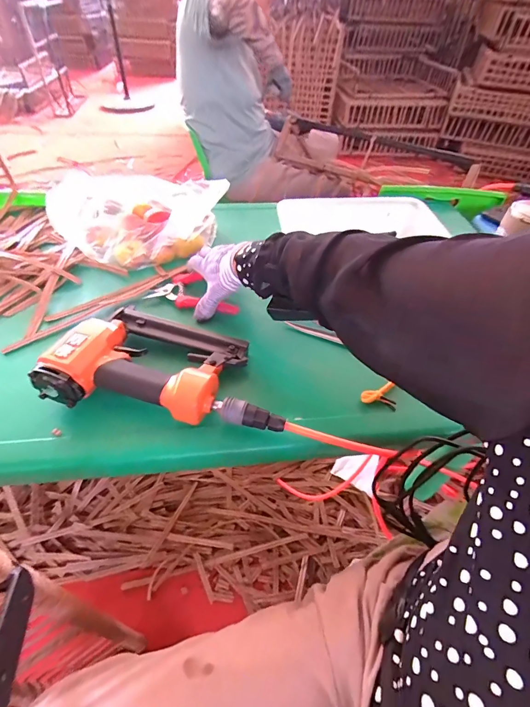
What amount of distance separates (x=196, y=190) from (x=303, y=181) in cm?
67.8

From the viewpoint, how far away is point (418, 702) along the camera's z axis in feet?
0.619

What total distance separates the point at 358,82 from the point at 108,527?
255.6cm

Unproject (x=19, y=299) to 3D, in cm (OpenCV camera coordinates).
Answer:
(-37.8, -8.3, 54.1)

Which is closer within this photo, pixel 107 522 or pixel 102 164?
pixel 107 522

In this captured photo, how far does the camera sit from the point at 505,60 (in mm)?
1546

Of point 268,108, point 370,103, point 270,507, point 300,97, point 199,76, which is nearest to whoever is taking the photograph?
point 270,507

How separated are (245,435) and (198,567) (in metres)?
0.482

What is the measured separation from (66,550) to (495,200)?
119.8 cm

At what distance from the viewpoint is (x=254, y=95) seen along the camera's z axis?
115.6cm

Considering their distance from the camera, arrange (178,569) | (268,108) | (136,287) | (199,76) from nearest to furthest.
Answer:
(136,287)
(178,569)
(199,76)
(268,108)

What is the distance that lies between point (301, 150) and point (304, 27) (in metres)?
1.279

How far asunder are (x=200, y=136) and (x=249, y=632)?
4.265ft

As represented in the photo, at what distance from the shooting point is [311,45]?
2.030 meters

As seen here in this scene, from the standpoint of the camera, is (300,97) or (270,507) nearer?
(270,507)

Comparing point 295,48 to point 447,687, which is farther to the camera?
point 295,48

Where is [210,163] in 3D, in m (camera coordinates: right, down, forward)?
(-0.190, -0.662, 1.224)

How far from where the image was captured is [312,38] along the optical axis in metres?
2.035

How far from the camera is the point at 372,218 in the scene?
0.659 meters

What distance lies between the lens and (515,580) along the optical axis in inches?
6.77

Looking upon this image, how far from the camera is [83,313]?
1.723ft

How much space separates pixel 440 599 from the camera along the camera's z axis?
20.7 centimetres

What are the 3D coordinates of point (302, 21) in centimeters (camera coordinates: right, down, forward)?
(21.8, -192.9, 204.1)
